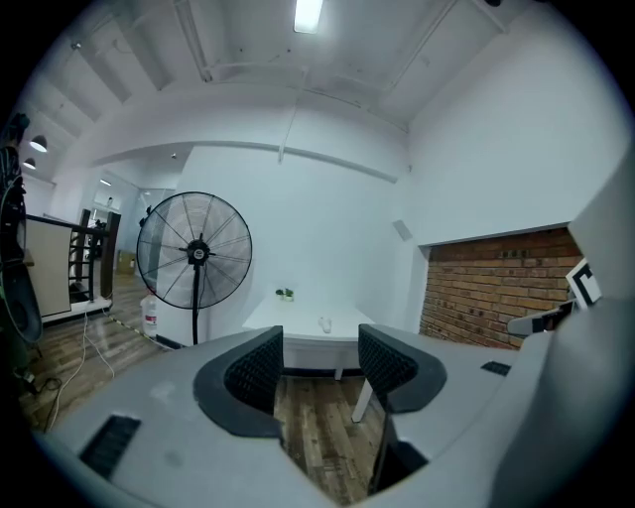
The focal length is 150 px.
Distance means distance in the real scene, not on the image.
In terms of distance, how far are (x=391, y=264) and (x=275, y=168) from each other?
139.3 centimetres

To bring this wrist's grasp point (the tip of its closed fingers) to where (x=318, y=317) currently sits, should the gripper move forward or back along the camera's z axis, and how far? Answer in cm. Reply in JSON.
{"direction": "forward", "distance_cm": 78.0}

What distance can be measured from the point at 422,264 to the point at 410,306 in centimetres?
40.0

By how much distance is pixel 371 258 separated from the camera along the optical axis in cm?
131.3

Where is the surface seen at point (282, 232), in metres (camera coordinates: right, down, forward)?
(-0.306, -0.181, 1.192)

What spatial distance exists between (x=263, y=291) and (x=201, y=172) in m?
1.255

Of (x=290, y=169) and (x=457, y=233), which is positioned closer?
(x=457, y=233)

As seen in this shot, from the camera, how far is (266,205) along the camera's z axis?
1.179 metres

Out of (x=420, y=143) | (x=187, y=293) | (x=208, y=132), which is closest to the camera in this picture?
(x=187, y=293)

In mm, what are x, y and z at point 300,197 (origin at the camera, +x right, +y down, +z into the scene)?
(-169, -488, 1229)

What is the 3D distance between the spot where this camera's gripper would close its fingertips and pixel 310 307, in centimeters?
101.5

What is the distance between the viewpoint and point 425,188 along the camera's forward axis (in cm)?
117.7

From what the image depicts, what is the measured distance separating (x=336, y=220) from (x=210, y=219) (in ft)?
3.158

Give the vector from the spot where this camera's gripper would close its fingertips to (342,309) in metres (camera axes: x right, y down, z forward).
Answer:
(0.175, 0.381, 1.037)

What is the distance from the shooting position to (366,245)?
131.1cm

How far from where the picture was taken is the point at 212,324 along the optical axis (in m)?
1.049

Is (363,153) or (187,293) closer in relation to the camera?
(187,293)

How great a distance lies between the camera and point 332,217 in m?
1.269

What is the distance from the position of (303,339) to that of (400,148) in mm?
2036

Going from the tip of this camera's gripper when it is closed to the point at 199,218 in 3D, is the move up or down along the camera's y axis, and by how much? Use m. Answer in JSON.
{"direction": "up", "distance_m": 0.282}

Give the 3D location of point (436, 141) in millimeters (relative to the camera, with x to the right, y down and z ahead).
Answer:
(1105, -1081, 1002)

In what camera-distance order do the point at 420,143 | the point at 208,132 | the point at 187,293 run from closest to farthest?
the point at 187,293
the point at 208,132
the point at 420,143

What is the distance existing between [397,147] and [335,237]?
1311 mm

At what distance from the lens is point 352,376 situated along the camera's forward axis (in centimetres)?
122.8

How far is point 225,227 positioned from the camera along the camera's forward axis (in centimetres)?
90.1

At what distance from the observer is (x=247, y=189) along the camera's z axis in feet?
3.790

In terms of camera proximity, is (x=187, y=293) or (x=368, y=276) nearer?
(x=187, y=293)
